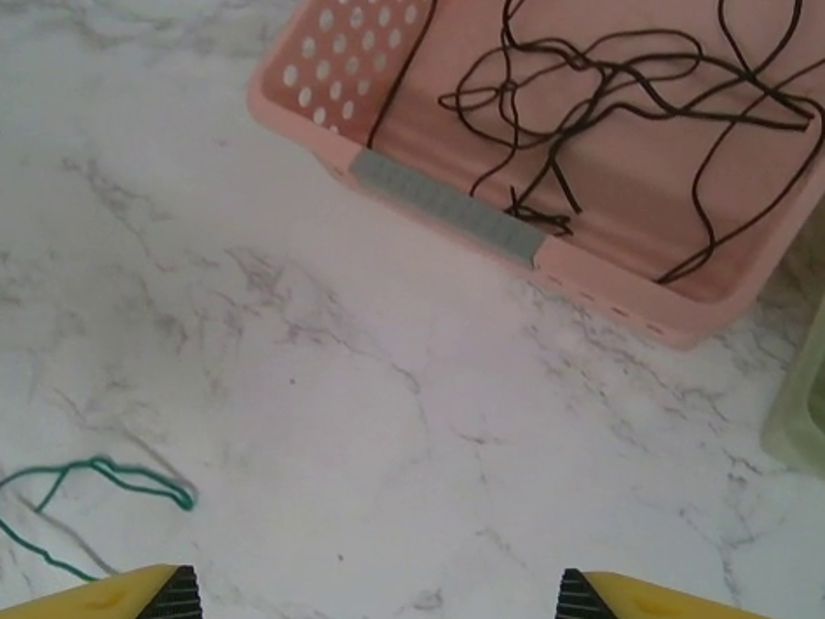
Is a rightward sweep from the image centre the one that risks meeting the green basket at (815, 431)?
yes

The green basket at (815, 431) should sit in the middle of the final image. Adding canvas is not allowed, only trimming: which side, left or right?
left

